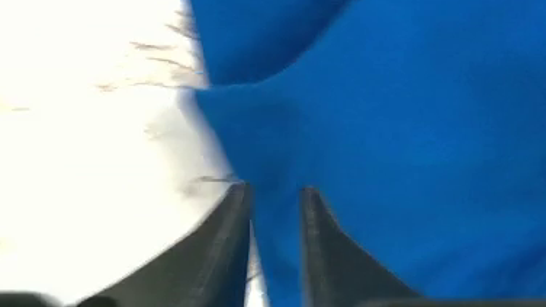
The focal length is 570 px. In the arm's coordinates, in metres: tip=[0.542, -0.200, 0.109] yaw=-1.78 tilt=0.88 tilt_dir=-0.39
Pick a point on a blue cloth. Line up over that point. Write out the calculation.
Blue cloth: at (452, 37)
Going straight down, the gripper lands at: (241, 172)
Offset right in the picture ≈ 0.088 m
Offset up in the picture ≈ 0.056 m
Picture right, in the arm's axes = (cos(yaw), sin(yaw)) = (cos(-1.78), sin(-1.78)) = (-0.208, -0.978)
Picture up, in the arm's axes = (-sin(yaw), cos(yaw)) = (0.978, -0.208)
Move = offset right × picture right + offset up × picture up = 0.088 × (-0.208, -0.978) + 0.056 × (0.978, -0.208) = (0.036, -0.098) m
New position = tip + move = (0.542, -0.200) + (0.036, -0.098) = (0.578, -0.298) m
Length of the move = √(0.036² + (-0.098)²) = 0.104 m
Lined up before the move (within 0.02 m)? 0.104 ≥ 0.02, so no
